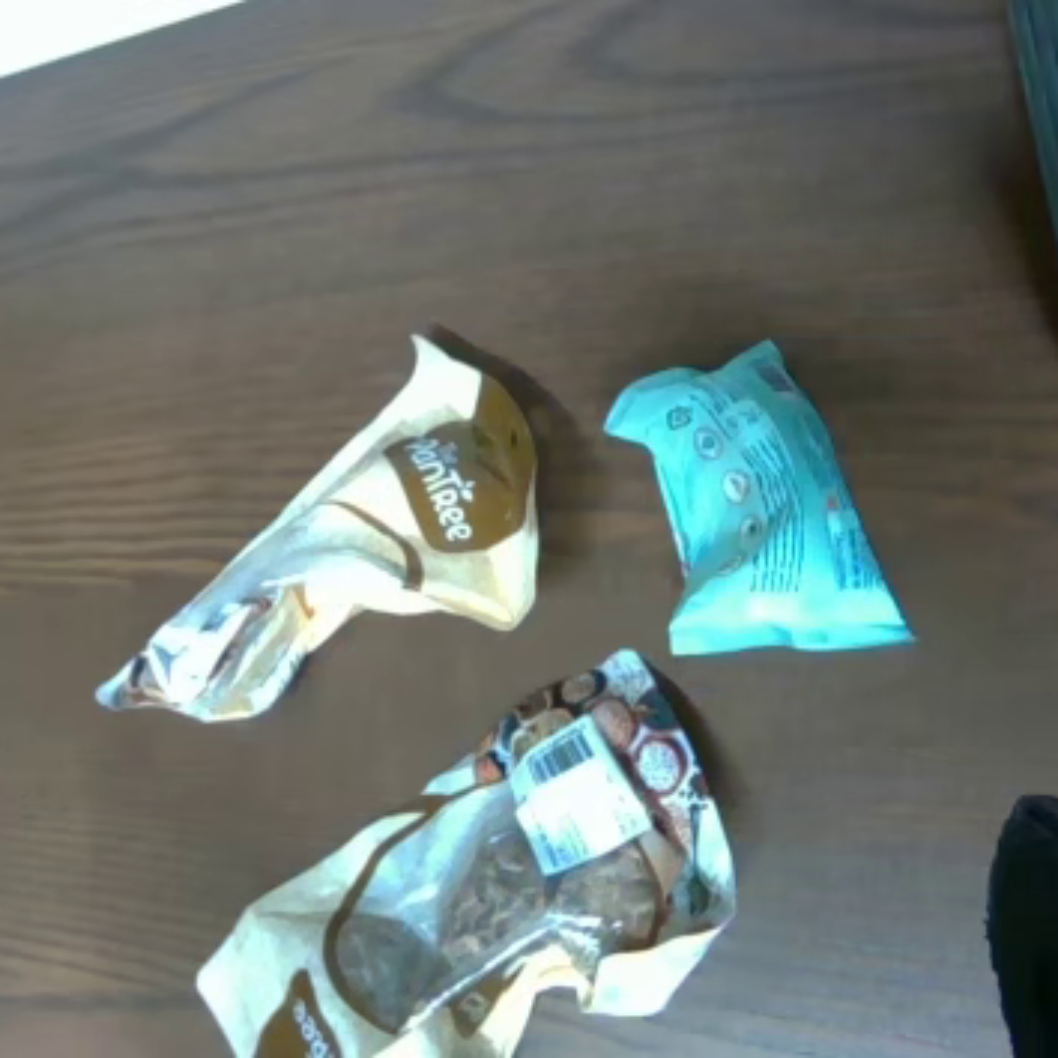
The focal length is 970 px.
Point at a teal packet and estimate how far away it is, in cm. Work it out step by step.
Position in the image: (784, 590)
Endpoints: (710, 373), (793, 647)
Size in the image = sqrt((793 - 710)**2 + (647 - 373)**2) = 286 px
Physical size ~ 10.2 cm
Depth = focal length * physical size / size in the image = 970 * 10.2 / 286 = 34.6 cm
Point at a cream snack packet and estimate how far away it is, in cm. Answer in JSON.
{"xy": [398, 536], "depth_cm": 37.3}
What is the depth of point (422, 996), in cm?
33.4
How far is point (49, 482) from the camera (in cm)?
51.6
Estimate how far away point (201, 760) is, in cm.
43.4
